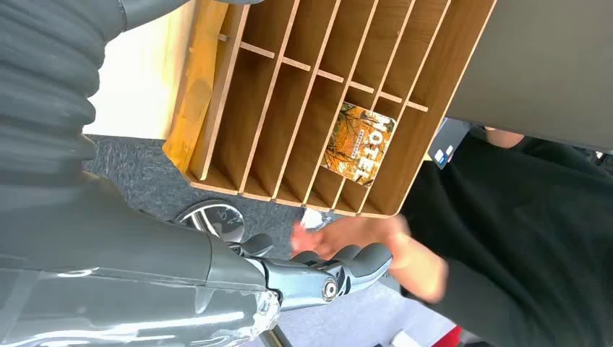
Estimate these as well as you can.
Prompt: Estimate the camera's range to the point at x=304, y=116.
(A) 253 mm
(B) 146 mm
Response: A

Prompt: the depth at the point at x=470, y=21?
(A) 382 mm
(B) 141 mm
(C) 232 mm
(D) 86 mm
Response: C

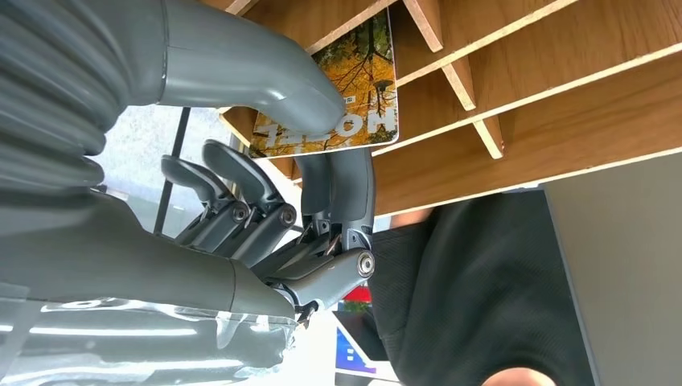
Prompt: Estimate the camera's range to the point at x=631, y=110.
(A) 58 mm
(B) 171 mm
(C) 119 mm
(D) 83 mm
Response: C

Prompt: the depth at the point at x=376, y=42?
(A) 54 mm
(B) 35 mm
(C) 124 mm
(D) 81 mm
Response: C

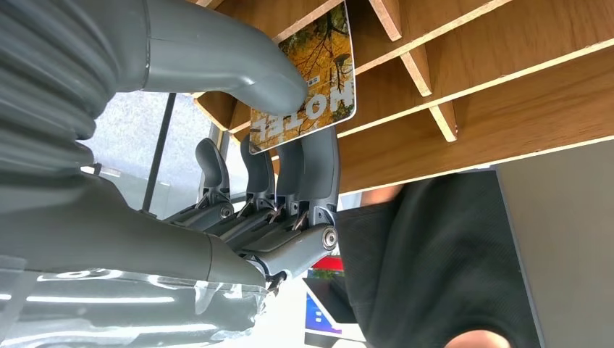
Prompt: Estimate the camera's range to the point at x=344, y=27.
(A) 332 mm
(B) 68 mm
(C) 116 mm
(D) 196 mm
Response: C

Prompt: the depth at the point at x=336, y=19?
(A) 238 mm
(B) 475 mm
(C) 119 mm
(D) 60 mm
Response: C

